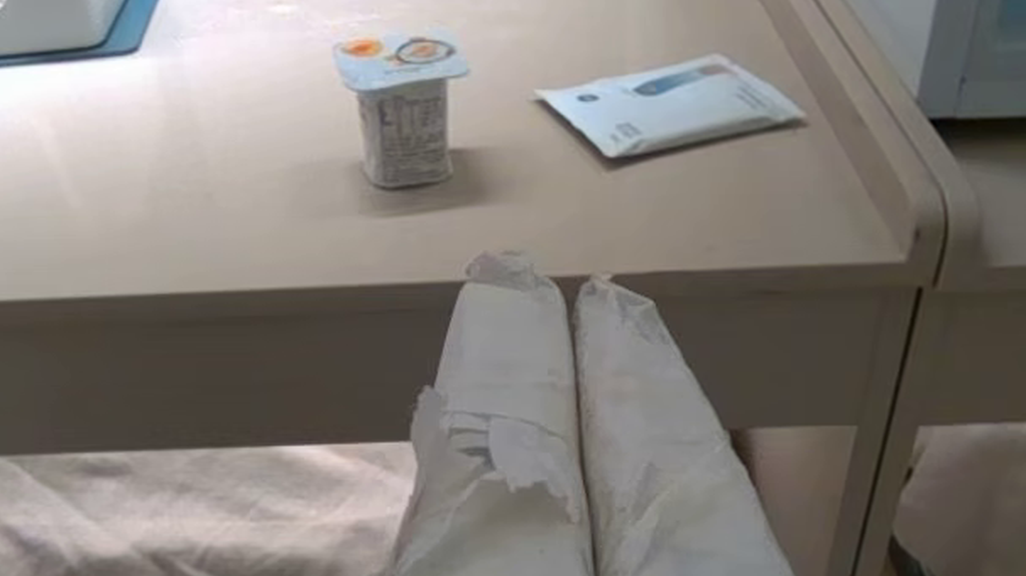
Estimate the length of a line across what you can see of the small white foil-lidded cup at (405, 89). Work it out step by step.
Real size ~ 7.9 cm
Edge pixels: (396, 34), (422, 185)
Size in pixels = sqrt((422 - 396)**2 + (185 - 34)**2) = 153 px
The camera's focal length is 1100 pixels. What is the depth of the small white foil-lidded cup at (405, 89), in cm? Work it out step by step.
Depth = focal length * real size / size in pixels = 1100 * 7.9 / 153 = 56.8 cm
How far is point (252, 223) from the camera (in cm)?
55.7
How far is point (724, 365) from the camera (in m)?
0.534
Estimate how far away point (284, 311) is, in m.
0.515
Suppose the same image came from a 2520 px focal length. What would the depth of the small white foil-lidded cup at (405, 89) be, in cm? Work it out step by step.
Depth = focal length * real size / size in pixels = 2520 * 7.9 / 153 = 130.1 cm
